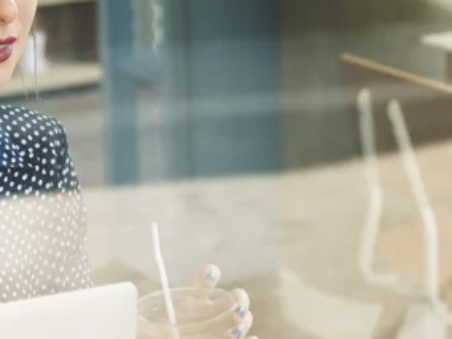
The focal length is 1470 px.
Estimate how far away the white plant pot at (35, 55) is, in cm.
184.6
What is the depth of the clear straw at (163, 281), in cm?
143.5
